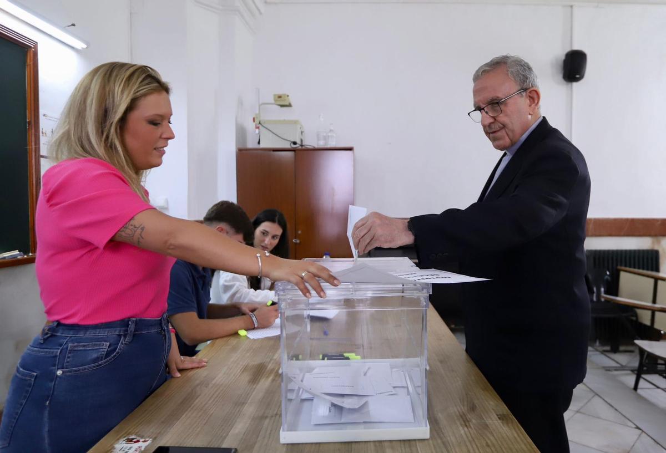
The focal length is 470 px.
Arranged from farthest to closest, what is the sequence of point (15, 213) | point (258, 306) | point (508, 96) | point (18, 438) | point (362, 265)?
point (15, 213) → point (258, 306) → point (508, 96) → point (18, 438) → point (362, 265)

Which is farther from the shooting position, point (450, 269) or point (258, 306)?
point (450, 269)

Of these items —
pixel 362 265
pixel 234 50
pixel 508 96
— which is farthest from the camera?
pixel 234 50

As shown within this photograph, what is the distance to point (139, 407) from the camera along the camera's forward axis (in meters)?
1.11

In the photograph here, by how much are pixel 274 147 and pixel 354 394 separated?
3793 mm

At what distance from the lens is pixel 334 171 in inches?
177

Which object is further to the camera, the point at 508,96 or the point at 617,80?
the point at 617,80

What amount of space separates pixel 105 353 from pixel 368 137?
435 cm

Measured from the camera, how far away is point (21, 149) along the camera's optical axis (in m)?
2.74

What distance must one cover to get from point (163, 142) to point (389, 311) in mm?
714

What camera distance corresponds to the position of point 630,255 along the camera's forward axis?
16.0 ft

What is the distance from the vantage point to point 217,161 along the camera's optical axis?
459 cm

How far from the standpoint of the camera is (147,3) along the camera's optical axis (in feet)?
12.8

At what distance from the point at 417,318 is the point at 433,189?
168 inches

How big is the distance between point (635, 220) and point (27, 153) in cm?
548

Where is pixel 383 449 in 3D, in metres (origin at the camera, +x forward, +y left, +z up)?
(0.90, -0.10, -0.43)

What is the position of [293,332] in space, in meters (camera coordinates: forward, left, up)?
(1.03, 0.09, -0.23)

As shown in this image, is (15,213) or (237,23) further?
(237,23)

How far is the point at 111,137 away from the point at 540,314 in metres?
1.17

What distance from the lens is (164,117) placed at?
3.90 feet

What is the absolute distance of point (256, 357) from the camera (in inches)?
59.4

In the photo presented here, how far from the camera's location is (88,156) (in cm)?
107

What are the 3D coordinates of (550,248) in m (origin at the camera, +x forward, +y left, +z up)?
(1.28, -0.59, -0.06)
